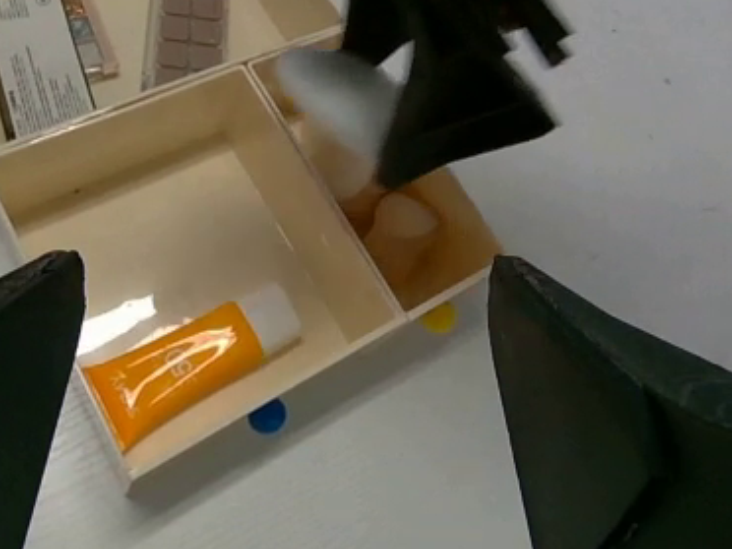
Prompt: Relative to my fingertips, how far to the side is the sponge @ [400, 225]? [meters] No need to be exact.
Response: 0.06 meters right

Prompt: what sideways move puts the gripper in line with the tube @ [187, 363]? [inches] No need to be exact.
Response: 2 inches left

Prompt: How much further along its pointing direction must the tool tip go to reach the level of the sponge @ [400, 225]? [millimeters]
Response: 180 millimeters

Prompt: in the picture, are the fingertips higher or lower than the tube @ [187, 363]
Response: higher

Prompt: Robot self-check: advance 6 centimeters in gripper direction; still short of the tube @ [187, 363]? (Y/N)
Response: Y

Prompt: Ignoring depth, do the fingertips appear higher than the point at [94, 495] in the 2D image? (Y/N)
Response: Y

